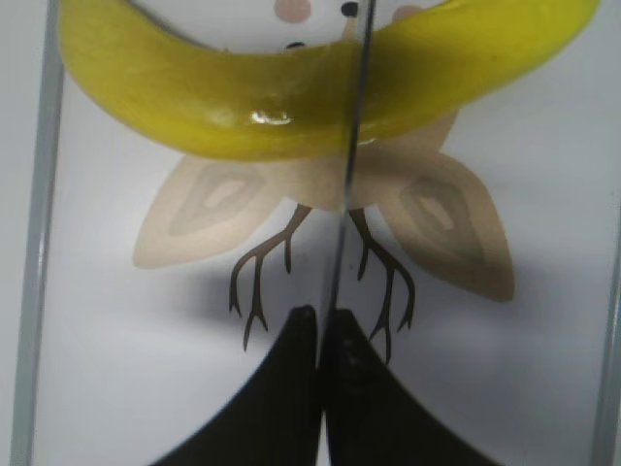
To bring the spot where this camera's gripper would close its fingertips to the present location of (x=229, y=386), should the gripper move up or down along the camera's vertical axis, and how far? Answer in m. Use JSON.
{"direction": "down", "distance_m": 0.030}

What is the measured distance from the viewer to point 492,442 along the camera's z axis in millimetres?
181

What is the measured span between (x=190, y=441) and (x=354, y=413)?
0.081ft

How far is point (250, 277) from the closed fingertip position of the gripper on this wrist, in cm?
6.2

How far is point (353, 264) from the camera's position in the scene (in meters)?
0.18

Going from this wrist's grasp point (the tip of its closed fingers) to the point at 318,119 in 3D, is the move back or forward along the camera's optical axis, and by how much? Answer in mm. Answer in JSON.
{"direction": "forward", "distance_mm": 24}

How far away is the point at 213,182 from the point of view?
17.4 centimetres

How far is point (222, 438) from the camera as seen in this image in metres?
0.07

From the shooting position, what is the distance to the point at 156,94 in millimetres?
142

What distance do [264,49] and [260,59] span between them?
3.3 cm

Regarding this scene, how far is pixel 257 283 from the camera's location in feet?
0.58

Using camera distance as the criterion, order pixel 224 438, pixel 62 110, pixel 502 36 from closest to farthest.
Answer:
pixel 224 438 < pixel 502 36 < pixel 62 110

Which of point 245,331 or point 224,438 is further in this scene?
point 245,331

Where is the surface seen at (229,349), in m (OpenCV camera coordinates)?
(-0.031, 0.049, 0.177)

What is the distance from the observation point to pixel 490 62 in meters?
0.15

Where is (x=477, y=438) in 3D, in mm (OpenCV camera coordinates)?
(62, 83, 181)

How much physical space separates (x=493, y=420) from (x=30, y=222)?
18.6 cm

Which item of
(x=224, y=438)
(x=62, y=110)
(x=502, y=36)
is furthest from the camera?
(x=62, y=110)

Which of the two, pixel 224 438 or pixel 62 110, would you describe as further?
pixel 62 110

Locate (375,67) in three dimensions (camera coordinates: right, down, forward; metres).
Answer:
(0.018, -0.045, 0.143)

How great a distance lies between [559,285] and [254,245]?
11.4cm

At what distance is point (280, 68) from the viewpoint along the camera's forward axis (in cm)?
14.1

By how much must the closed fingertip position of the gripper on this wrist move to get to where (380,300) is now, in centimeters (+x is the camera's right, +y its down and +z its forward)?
(2.3, -0.2, 5.7)

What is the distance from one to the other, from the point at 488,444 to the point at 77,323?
16.0 centimetres

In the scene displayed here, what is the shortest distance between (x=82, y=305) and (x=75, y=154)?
5.5 centimetres

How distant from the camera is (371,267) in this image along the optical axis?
17.6 cm

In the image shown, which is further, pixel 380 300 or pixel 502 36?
pixel 380 300
